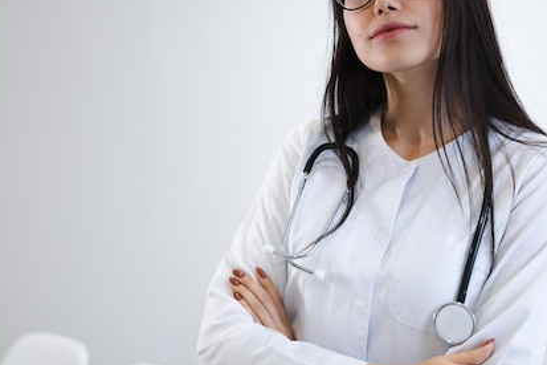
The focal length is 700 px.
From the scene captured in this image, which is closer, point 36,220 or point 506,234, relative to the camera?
point 506,234

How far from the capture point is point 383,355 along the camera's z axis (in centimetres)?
114

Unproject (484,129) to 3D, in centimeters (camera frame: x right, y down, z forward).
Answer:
(34, -8, 112)

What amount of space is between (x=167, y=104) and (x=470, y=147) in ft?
5.36

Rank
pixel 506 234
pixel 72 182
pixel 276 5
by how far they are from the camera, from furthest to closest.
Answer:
pixel 72 182 → pixel 276 5 → pixel 506 234

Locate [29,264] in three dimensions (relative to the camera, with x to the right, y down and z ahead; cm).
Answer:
(-104, 35, 298)

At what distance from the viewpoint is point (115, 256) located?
110 inches

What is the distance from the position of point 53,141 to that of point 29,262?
0.54 m

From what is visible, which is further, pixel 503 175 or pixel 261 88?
pixel 261 88

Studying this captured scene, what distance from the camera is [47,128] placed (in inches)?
112

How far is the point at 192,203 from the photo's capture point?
261 cm

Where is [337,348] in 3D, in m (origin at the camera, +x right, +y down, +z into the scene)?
(0.10, 0.27, 1.17)

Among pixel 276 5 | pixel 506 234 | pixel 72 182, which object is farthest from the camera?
pixel 72 182

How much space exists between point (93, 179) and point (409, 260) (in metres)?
1.93

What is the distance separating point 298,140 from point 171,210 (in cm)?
137

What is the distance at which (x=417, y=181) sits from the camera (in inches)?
46.8

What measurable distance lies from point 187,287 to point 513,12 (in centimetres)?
149

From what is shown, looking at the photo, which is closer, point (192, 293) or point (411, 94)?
point (411, 94)

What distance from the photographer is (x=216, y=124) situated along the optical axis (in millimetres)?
2519

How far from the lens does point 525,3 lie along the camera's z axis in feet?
6.69

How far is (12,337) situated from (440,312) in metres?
2.49

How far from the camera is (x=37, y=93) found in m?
2.85

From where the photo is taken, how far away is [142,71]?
103 inches
